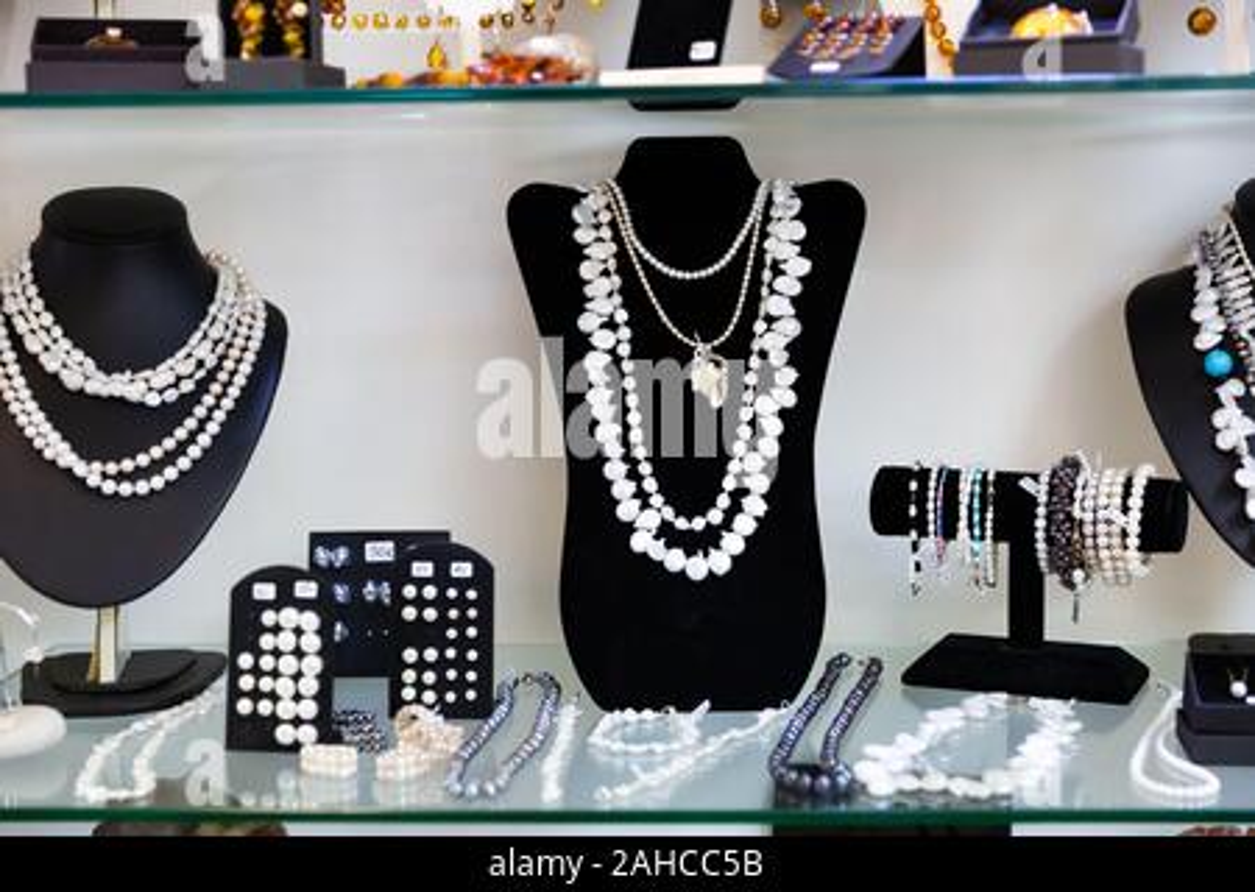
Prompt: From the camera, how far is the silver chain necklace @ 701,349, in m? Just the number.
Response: 1.539

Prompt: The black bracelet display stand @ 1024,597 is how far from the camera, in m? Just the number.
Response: 1.559

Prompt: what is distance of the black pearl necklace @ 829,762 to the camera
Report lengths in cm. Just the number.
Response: 146.8

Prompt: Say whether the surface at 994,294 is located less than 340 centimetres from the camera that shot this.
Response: Yes

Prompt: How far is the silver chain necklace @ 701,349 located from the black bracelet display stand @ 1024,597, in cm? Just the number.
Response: 25.0

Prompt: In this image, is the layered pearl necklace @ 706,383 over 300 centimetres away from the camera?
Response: No

